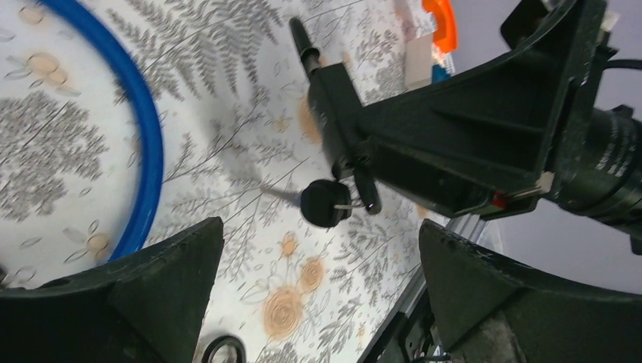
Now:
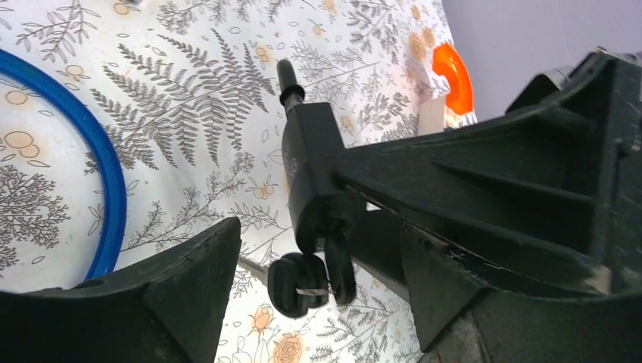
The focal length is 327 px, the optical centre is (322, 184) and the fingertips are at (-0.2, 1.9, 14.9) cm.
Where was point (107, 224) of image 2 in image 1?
[147, 157]
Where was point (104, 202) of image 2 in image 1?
[140, 133]
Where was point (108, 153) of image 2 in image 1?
[136, 81]
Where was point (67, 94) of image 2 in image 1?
[86, 14]
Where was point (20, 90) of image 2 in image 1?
[33, 7]
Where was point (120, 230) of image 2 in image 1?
[160, 162]
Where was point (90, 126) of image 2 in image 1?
[114, 51]
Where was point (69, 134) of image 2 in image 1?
[93, 60]
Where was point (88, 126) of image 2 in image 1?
[113, 51]
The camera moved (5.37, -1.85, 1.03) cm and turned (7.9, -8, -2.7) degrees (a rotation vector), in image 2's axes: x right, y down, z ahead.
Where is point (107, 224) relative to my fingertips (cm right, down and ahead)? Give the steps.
Match in image 1: (147, 157)
Lens distortion: small
With the camera's turn undone = (147, 157) rotated by (-7.9, 8, 2.7) degrees = (203, 196)
Disparity in x = 203 - 107 = 96 px
Pixels from centre = 203 - 322 = -119 px
Depth = (focal length * move right - pixels from centre * move ahead) / disparity = (327 * 5.37 - (-119) * 1.03) / 96 = (1755.99 - (-122.57)) / 96 = 1878.56 / 96 = 19.6 cm
Right of the camera ~ -13.1 cm
Down from the camera ~ 2.4 cm
From the fingertips = (right, down, depth) - fingertips = (-13.1, 2.4, 19.6) - (-0.2, 1.9, 14.9) = (-12.9, 0.5, 4.7) cm
Between the fingers? no
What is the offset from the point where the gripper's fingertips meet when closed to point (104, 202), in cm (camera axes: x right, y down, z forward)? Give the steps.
Match in image 1: (140, 133)
Lens distortion: small
With the camera's turn undone = (140, 133) rotated by (-7.9, 8, 2.7) degrees = (199, 173)
Disparity in x = 199 - 104 = 95 px
Pixels from centre = 199 - 322 = -123 px
Depth = (focal length * move right - pixels from centre * move ahead) / disparity = (327 * 5.37 - (-123) * 1.03) / 95 = (1755.99 - (-126.69)) / 95 = 1882.68 / 95 = 19.8 cm
Right of the camera = (x - centre x) * depth / focal length = (104 - 322) * 19.8 / 327 = -13.2 cm
Down from the camera = (y - centre y) * depth / focal length = (202 - 184) * 19.8 / 327 = 1.1 cm
From the fingertips = (right, down, depth) - fingertips = (-13.2, 1.1, 19.8) - (-0.2, 1.9, 14.9) = (-13.0, -0.8, 4.9) cm
Between the fingers? no
